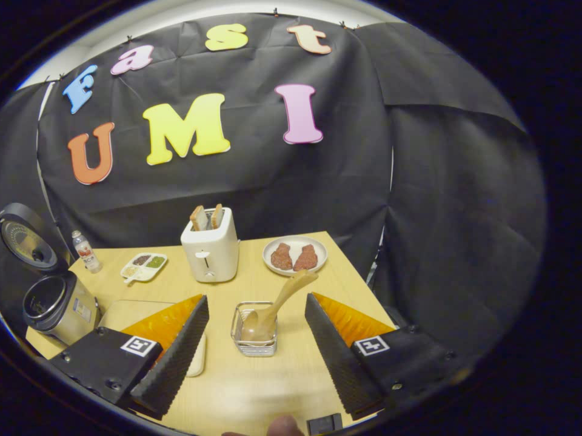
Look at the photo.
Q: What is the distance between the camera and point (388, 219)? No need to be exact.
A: 94 centimeters or so.
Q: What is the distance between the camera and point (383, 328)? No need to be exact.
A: 9 centimeters or so.
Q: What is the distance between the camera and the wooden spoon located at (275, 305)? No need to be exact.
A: 29 centimeters or so.
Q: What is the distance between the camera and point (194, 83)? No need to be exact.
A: 57 centimeters or so.
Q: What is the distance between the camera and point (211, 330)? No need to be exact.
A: 34 centimeters or so.
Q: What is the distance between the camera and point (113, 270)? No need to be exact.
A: 47 centimeters or so.
